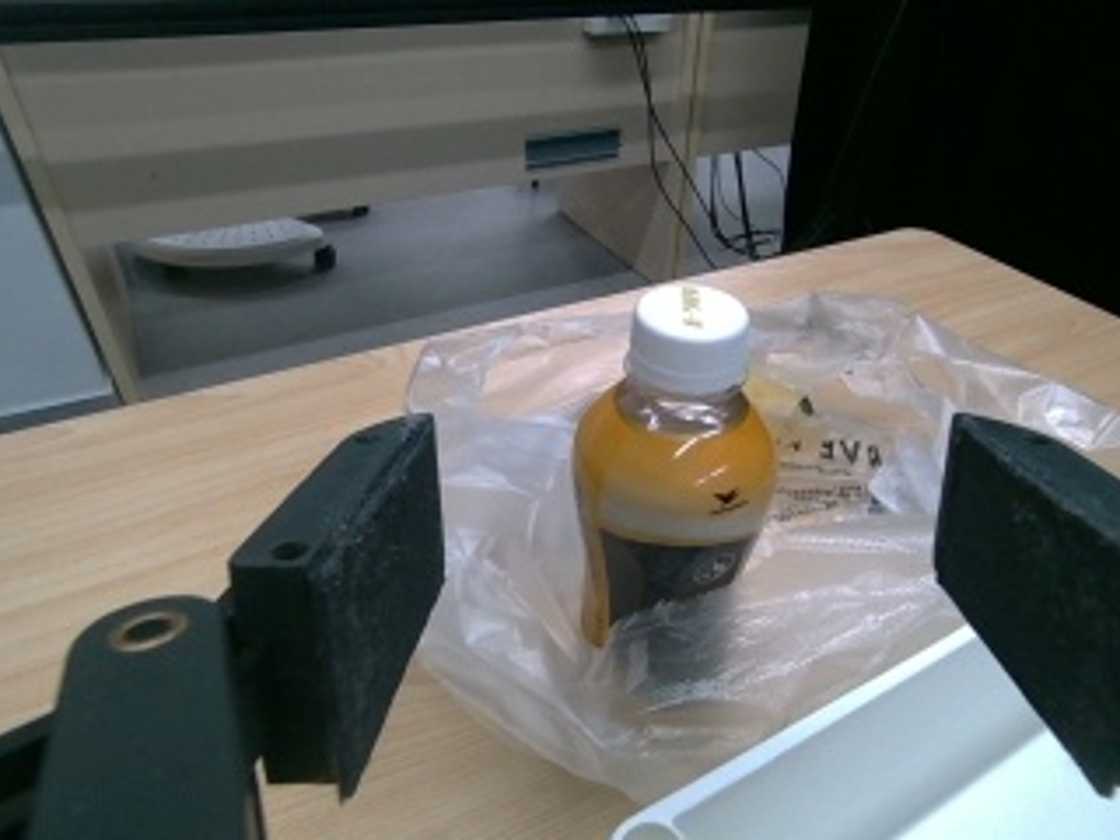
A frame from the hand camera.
Query: How far into the scene is the bottle at (673, 442), counting from the camera (inches)?
Result: 7.7 in
Query: In this picture, how far from the camera is the white cap at (687, 334) (inches)?
Result: 7.3 in
Query: Check whether the width of the bottle at (673, 442) is under 5 in.
Result: yep
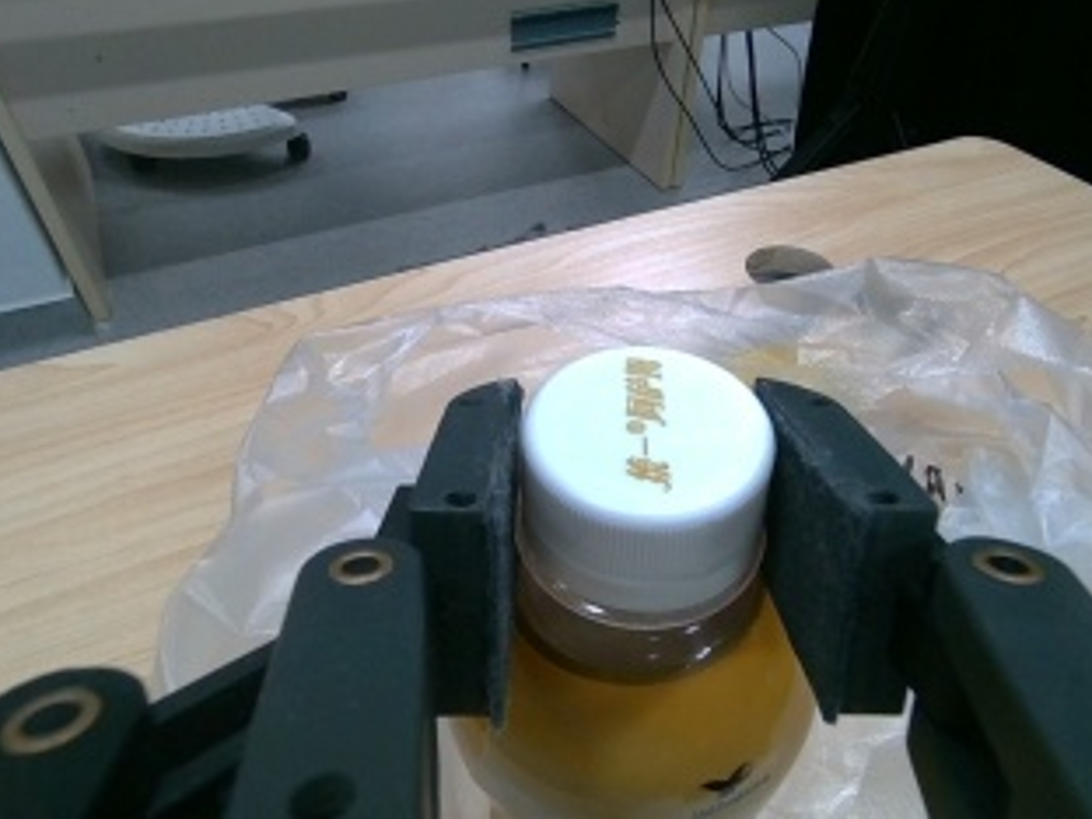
Query: How far into the scene is the bottle at (663, 701), counting from the camera (inches)?
Result: 3.6 in
Query: In this picture, how far from the camera is the white cap at (645, 432) (inches)?
Result: 3.6 in
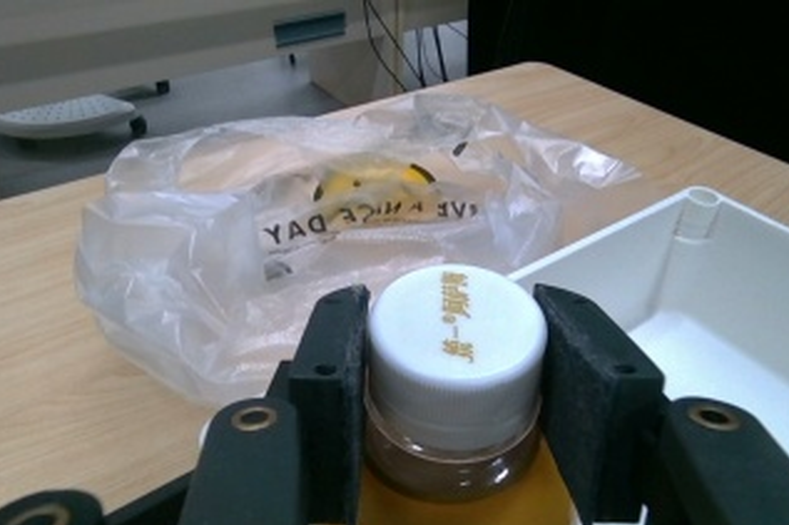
Query: How far into the scene is the white cap at (456, 329), counting from the camera (inches)?
Result: 3.6 in
